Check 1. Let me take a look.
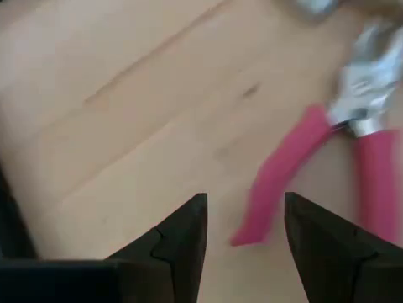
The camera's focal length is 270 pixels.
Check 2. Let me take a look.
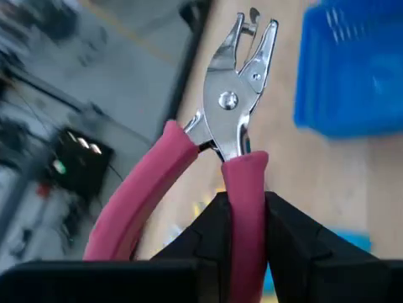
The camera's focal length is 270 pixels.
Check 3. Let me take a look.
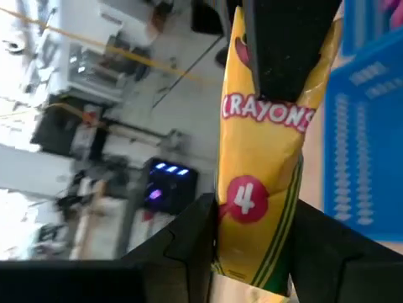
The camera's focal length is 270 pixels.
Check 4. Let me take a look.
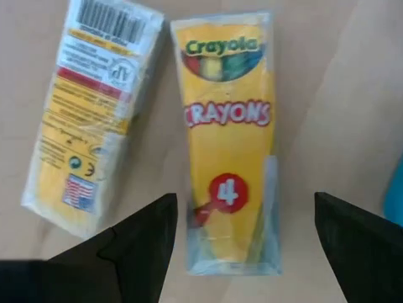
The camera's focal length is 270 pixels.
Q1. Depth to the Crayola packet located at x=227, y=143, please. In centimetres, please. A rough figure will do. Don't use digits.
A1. nine centimetres

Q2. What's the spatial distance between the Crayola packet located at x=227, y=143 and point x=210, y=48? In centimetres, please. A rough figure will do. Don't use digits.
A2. three centimetres

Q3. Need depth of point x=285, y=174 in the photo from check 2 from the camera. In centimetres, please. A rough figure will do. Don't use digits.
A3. twenty-nine centimetres

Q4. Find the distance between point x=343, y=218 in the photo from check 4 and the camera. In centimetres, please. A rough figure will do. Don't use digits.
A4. eight centimetres

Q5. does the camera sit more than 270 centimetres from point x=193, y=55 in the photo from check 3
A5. yep

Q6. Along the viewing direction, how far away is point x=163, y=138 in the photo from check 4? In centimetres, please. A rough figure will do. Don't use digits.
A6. eleven centimetres

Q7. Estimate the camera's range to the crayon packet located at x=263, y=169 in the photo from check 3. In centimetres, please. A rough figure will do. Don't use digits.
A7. eight centimetres

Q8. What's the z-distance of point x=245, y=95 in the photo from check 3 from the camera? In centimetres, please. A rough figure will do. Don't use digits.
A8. eight centimetres

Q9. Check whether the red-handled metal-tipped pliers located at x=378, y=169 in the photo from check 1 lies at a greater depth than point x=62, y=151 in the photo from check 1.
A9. nope

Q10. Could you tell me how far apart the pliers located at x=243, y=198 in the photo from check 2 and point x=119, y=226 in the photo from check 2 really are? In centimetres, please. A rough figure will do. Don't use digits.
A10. four centimetres

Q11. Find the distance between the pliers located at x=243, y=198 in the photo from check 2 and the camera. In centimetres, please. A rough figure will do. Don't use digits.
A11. nine centimetres

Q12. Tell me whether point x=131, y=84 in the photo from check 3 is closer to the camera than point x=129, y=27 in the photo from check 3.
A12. yep

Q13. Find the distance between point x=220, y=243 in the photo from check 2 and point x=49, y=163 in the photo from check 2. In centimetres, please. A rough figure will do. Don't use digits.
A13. two hundred fifty centimetres

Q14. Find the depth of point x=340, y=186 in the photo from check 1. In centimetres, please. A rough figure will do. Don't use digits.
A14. twelve centimetres

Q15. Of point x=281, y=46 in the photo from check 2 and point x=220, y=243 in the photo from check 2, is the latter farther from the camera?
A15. nope

